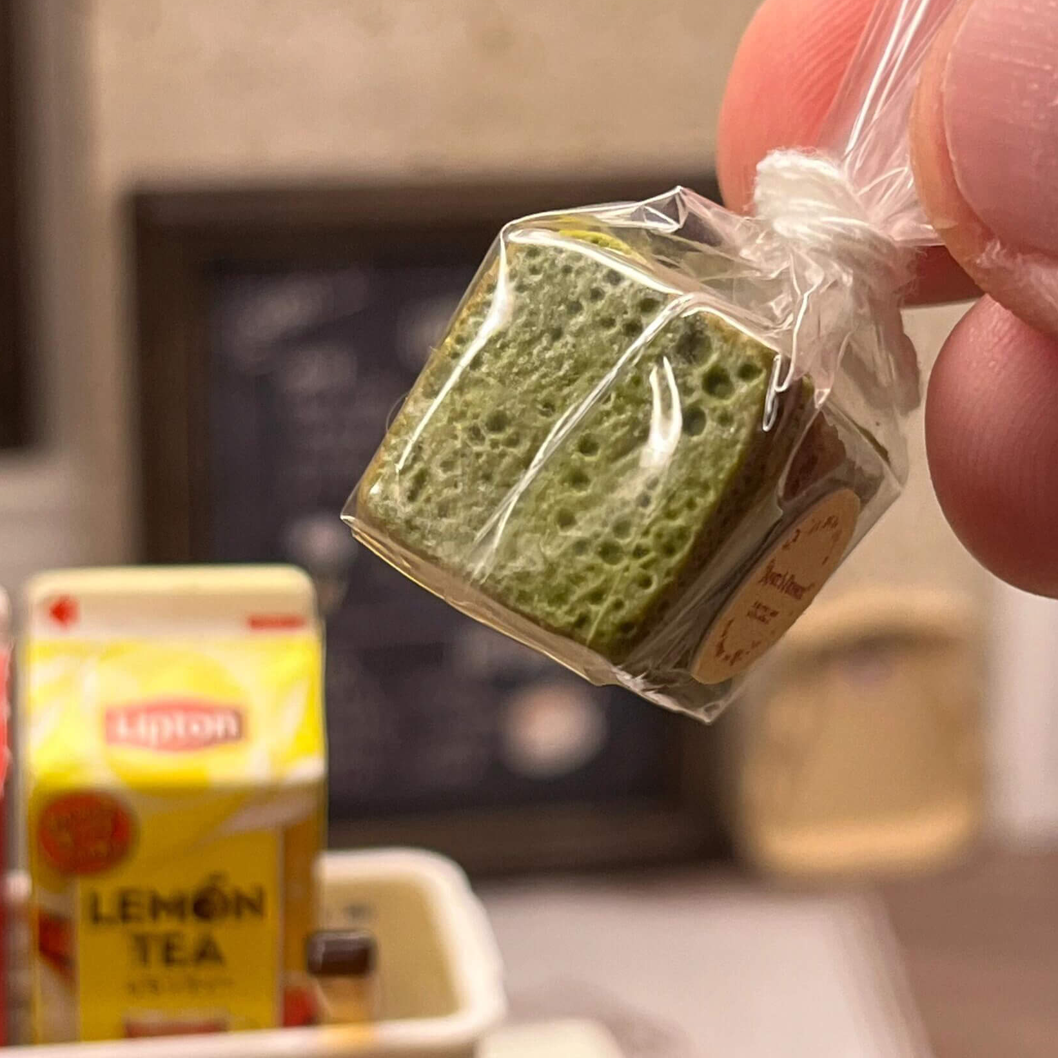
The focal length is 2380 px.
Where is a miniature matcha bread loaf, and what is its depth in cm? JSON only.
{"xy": [580, 440], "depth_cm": 10.9}
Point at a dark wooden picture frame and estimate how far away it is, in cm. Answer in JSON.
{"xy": [186, 475], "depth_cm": 21.2}
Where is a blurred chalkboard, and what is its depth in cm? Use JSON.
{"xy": [284, 474], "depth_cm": 21.8}
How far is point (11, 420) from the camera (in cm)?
22.5
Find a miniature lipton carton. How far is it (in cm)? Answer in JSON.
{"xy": [173, 797], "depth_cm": 12.8}
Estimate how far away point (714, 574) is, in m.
0.108
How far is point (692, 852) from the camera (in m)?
0.230
